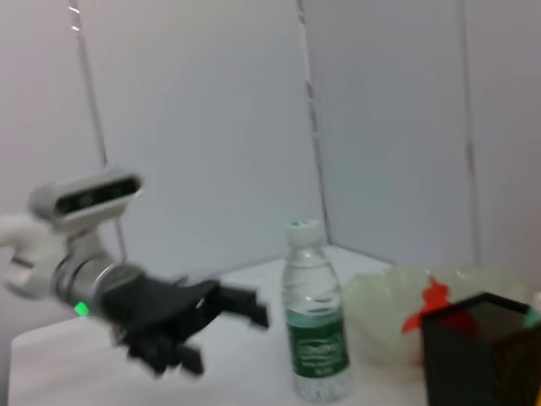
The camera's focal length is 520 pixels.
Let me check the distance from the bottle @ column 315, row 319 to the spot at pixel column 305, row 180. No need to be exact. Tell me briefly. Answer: Roughly 57 centimeters.
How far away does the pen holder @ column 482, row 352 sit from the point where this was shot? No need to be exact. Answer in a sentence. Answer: I'd say 36 centimeters.
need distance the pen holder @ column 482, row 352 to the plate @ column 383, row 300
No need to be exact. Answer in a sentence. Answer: It's about 32 centimeters.
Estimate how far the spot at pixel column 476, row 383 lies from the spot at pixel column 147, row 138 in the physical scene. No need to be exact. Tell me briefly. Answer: Just about 68 centimeters.
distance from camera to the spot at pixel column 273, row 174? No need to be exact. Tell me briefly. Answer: Estimated at 102 centimeters.
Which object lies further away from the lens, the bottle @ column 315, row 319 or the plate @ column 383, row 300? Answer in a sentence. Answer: That would be the plate.
